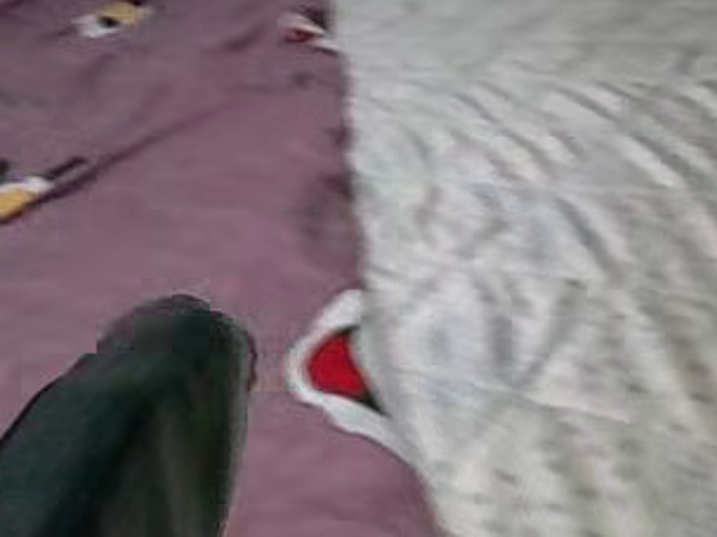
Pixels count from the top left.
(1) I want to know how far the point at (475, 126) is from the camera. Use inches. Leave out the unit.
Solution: 28.8
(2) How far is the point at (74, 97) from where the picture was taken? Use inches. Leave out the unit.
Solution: 36.9
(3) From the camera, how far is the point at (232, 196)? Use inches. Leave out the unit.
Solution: 25.2
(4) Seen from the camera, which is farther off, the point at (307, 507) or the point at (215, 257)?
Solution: point at (215, 257)
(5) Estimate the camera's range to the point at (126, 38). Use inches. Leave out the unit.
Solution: 42.5
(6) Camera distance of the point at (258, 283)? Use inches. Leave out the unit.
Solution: 20.2
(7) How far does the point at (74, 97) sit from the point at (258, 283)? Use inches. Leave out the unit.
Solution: 19.8
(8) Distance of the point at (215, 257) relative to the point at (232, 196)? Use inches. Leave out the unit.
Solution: 3.7
